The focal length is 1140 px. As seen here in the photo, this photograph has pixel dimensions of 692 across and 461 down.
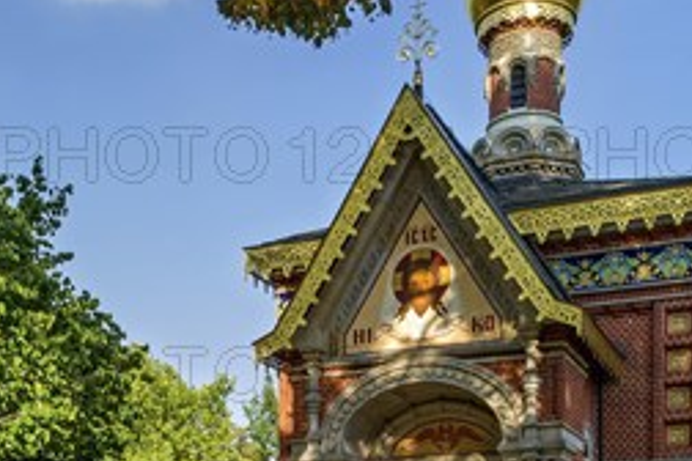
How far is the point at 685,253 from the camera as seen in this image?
24834 millimetres

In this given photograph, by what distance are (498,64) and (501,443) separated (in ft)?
52.2

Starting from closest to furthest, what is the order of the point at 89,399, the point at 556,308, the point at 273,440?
the point at 89,399
the point at 556,308
the point at 273,440

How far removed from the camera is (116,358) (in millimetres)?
18976

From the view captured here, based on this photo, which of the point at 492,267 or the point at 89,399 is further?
the point at 492,267

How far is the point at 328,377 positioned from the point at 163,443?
11145 mm

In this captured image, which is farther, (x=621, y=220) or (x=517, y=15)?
(x=517, y=15)

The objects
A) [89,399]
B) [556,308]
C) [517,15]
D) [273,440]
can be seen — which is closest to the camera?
[89,399]

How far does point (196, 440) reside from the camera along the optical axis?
34.5m

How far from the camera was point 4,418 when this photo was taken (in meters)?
14.3

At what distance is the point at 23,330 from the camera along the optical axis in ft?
50.5

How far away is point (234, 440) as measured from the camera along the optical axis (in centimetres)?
3684

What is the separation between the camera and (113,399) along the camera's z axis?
1867 centimetres

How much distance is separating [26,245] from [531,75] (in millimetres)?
20452

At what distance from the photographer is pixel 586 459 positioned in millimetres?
23383

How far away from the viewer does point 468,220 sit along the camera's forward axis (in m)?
22.9

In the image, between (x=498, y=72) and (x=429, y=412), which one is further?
(x=498, y=72)

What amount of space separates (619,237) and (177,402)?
1630 cm

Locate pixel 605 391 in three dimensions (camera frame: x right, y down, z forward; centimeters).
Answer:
(559, 348, 2524)

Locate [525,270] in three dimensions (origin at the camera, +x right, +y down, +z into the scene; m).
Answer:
(3.37, 0.75, 21.85)

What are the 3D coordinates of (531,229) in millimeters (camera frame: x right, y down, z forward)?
(4050, -29, 25501)

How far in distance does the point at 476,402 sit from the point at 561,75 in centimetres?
1457

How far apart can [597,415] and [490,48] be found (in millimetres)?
14277
